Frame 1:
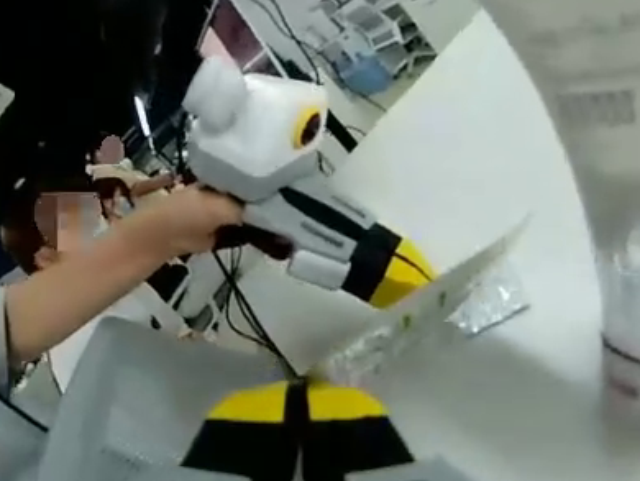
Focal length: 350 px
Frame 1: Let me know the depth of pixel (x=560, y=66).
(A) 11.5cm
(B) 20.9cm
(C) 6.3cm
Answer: (C)
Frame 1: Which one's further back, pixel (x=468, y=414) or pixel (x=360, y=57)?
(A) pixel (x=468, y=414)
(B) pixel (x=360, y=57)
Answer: (B)
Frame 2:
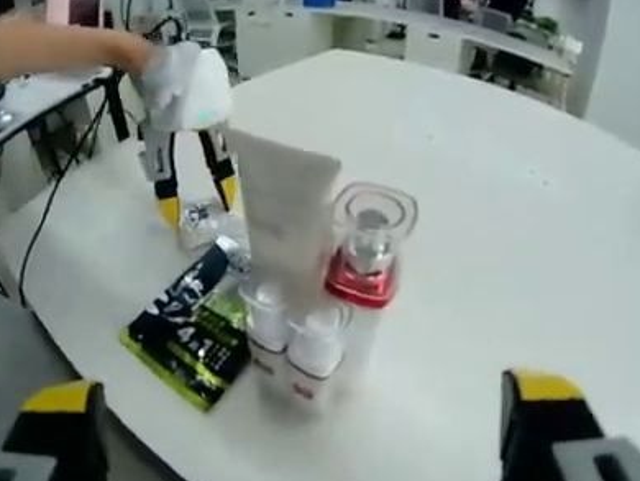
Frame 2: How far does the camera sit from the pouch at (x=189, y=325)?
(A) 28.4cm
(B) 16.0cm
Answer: (A)
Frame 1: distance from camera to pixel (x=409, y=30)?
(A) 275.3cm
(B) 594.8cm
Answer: (A)
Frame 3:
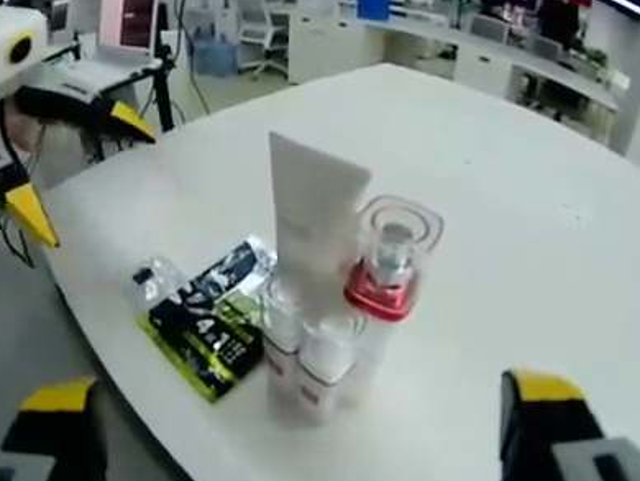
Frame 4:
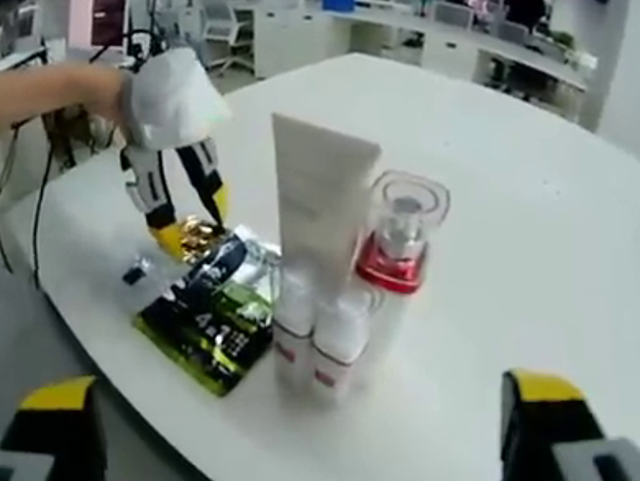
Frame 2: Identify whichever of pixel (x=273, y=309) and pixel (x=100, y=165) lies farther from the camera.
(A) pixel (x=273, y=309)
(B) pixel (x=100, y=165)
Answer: (B)
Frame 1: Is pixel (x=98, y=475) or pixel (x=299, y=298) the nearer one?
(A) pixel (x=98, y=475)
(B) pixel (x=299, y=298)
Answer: (A)
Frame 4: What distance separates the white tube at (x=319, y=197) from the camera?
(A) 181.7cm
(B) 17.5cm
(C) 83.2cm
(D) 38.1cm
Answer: (B)
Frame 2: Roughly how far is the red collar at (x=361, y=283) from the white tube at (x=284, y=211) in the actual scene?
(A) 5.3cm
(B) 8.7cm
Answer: (A)
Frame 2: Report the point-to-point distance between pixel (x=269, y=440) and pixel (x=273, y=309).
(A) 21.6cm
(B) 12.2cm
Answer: (B)
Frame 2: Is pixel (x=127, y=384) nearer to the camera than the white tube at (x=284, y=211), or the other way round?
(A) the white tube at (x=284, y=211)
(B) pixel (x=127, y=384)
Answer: (A)
